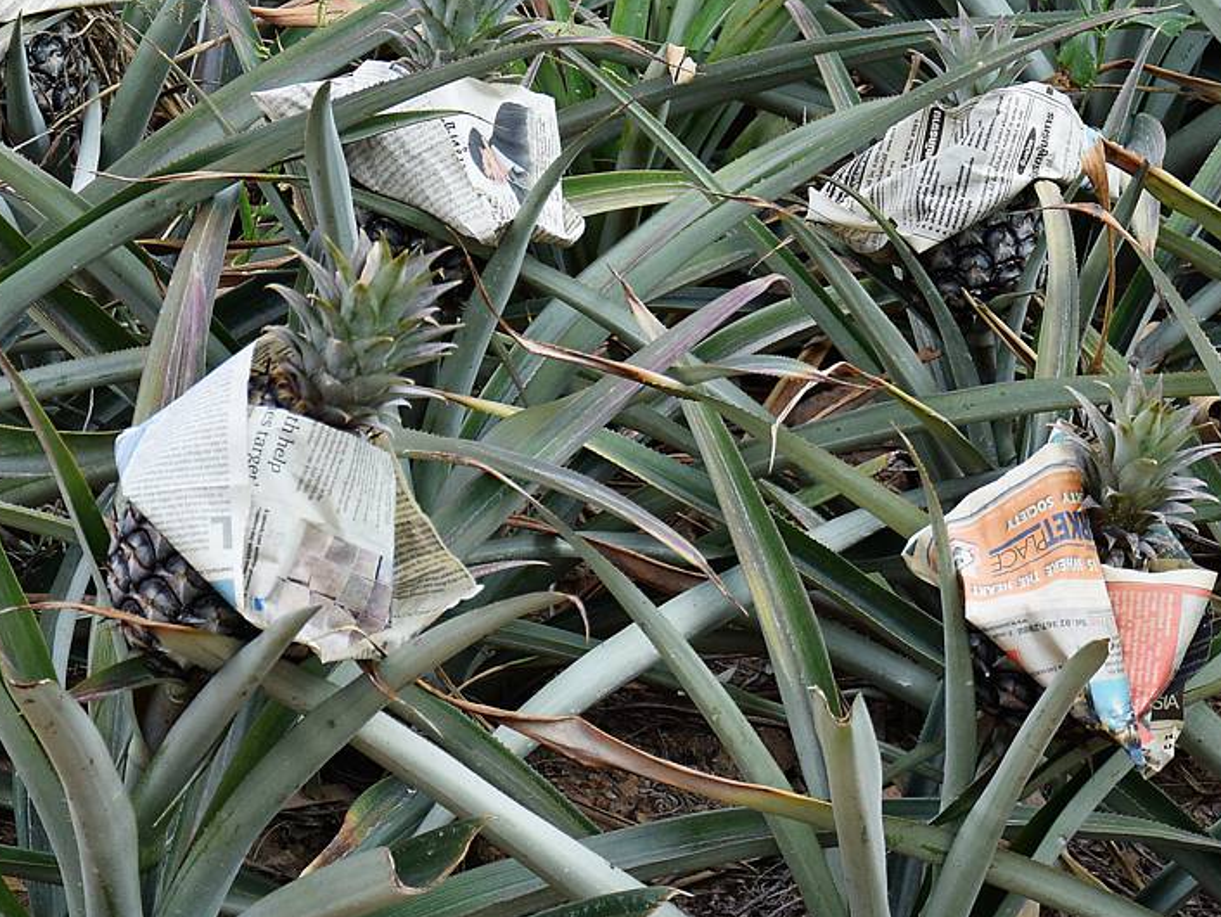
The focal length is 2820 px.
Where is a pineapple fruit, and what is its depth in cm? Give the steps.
Pixel: (308, 379)
Edge pixels: (125, 641), (421, 258)
Apparent size = √((421 − 125)² + (641 − 258)²) = 484 px
Physical size ≈ 27.8 cm
Distance = focal length × physical size / apparent size = 2820 × 27.8 / 484 = 162.0 cm
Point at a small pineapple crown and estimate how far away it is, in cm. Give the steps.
Pixel: (1142, 471)
Edge pixels: (1130, 371), (1150, 561)
Apparent size = √((1150 − 1130)² + (561 − 371)²) = 191 px
Physical size ≈ 12.4 cm
Distance = focal length × physical size / apparent size = 2820 × 12.4 / 191 = 183.1 cm
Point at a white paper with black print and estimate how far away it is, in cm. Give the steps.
Pixel: (289, 514)
Edge pixels: (140, 426), (438, 613)
Apparent size = √((438 − 140)² + (613 − 426)²) = 352 px
Physical size ≈ 20.0 cm
Distance = focal length × physical size / apparent size = 2820 × 20.0 / 352 = 160.2 cm
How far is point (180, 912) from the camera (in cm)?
173.0
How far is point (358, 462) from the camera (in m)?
1.629
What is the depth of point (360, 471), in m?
1.628
